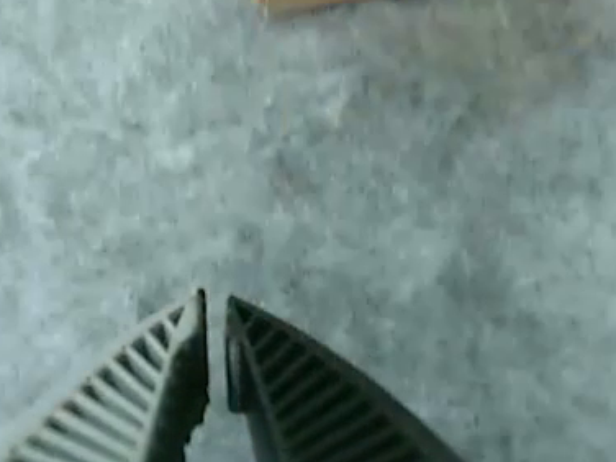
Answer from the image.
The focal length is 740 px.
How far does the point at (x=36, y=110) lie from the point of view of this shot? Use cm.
17.2 centimeters
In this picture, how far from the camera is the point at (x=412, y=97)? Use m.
0.175 meters
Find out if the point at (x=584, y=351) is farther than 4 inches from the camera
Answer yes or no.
yes
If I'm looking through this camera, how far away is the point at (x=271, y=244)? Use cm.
16.4 centimeters
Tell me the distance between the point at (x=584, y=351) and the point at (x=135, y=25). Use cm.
12.8 centimeters
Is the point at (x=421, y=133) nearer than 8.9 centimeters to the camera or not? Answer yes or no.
no
